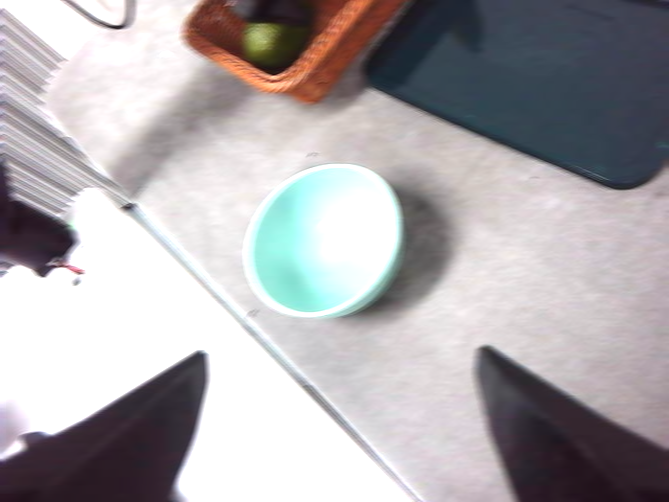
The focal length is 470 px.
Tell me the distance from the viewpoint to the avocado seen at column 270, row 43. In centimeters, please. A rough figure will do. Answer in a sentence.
The z-distance from the camera to the avocado seen at column 270, row 43 is 46 centimetres.
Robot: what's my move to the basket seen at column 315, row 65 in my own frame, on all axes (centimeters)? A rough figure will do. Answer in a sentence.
To bring the fingertips to the basket seen at column 315, row 65, the gripper must move 2 centimetres left, 7 centimetres up and 33 centimetres forward.
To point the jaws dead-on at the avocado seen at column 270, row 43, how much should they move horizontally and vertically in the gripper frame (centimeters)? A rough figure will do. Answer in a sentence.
To aim the arm at the avocado seen at column 270, row 43, jog it 7 centimetres left and 9 centimetres up.
